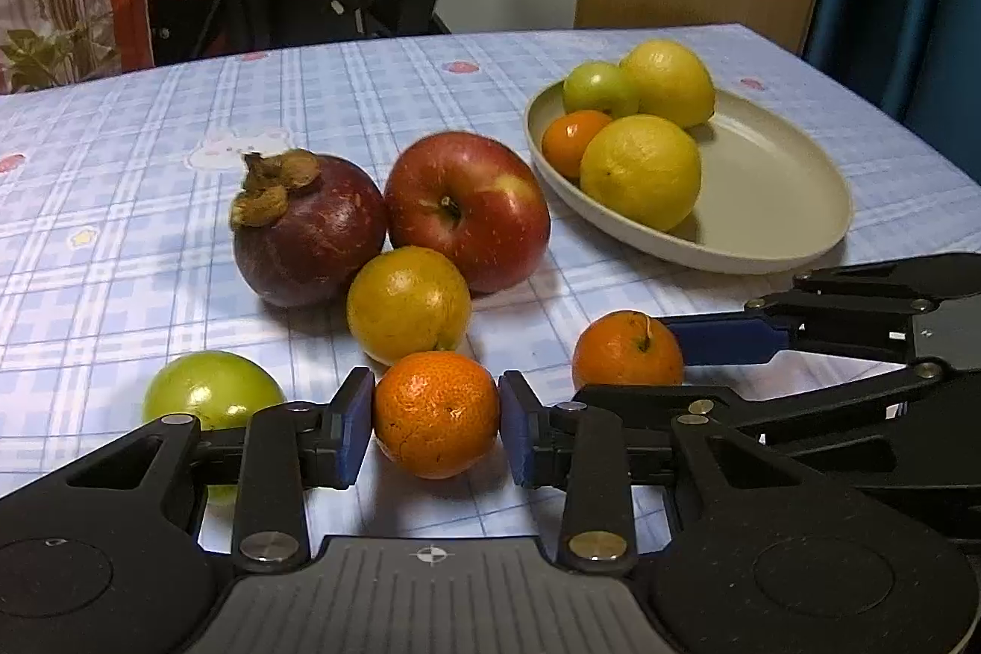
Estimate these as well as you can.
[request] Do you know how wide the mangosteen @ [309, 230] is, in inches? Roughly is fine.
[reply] 2 inches
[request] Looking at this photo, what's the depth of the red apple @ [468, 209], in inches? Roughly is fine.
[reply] 8 inches
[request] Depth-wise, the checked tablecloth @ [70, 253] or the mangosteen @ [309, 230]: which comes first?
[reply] the mangosteen
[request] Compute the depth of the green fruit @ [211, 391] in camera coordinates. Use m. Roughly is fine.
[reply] 0.15 metres
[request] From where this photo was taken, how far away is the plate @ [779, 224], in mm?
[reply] 271 millimetres
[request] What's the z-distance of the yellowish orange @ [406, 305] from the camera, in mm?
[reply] 184 millimetres
